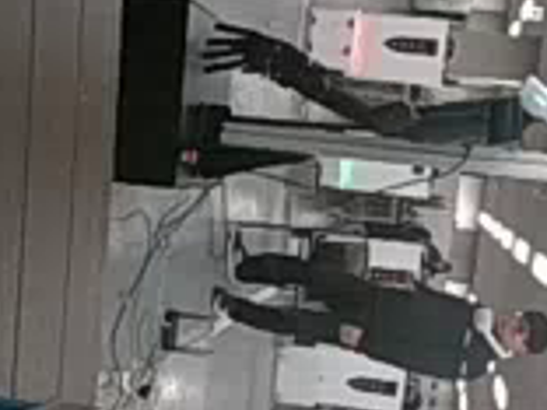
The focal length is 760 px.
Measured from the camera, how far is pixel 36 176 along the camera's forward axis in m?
0.682

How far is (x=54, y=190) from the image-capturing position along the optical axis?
0.716 metres

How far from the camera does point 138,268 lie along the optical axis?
10.021 ft

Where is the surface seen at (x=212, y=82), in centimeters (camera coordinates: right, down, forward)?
(-18.9, -39.0, 253.7)

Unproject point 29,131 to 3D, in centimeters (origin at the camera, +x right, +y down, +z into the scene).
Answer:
(-20.2, -6.0, 67.0)

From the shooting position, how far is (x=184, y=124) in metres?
2.346

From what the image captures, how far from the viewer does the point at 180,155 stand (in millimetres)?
2325

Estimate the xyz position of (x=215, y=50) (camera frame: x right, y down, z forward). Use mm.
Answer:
(-170, -470, 2435)

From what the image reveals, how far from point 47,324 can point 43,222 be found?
0.313ft

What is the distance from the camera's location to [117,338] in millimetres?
2908

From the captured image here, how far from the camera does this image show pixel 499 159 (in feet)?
7.699

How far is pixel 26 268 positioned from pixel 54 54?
7.52 inches

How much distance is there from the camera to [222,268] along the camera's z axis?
4098 millimetres

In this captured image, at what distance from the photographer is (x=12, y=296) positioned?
654 millimetres
